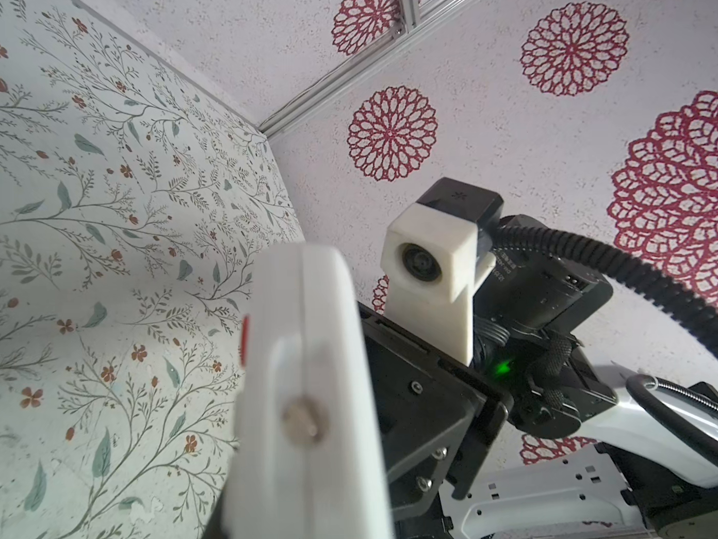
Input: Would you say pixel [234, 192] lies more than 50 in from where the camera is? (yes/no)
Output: No.
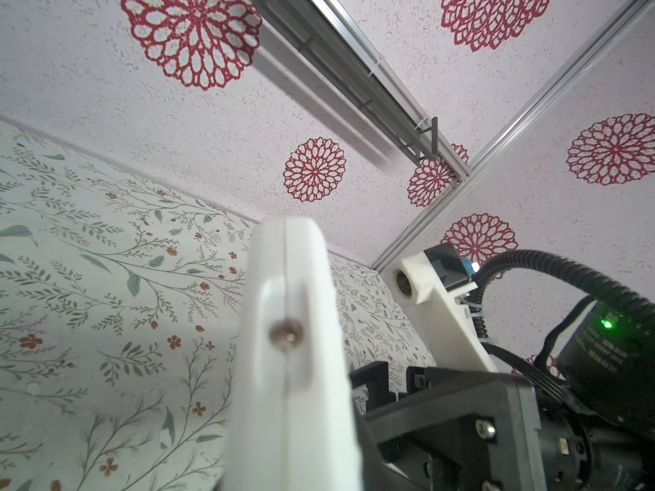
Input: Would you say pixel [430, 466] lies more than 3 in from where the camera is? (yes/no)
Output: Yes.
